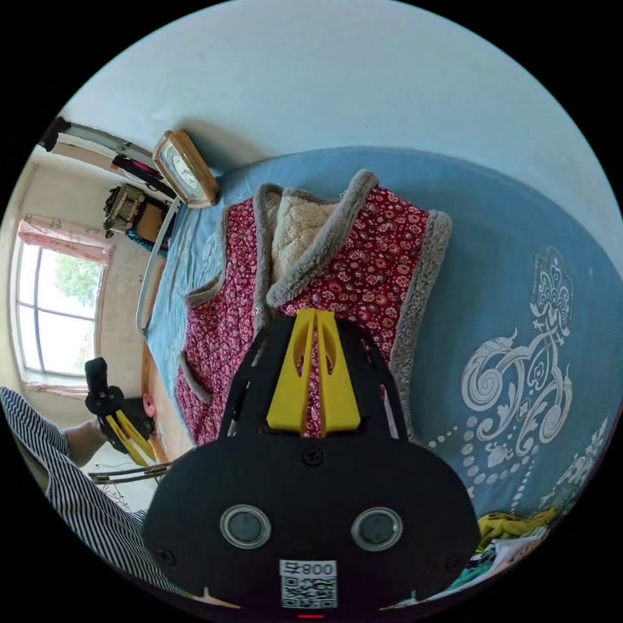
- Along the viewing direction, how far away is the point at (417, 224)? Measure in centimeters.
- 18.2 centimeters
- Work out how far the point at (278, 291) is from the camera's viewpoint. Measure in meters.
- 0.241 meters
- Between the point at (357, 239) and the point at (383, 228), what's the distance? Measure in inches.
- 1.4 inches
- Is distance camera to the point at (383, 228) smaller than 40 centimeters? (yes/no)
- yes
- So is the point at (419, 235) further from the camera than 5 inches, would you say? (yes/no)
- yes
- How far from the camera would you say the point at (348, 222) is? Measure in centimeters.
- 19.4 centimeters
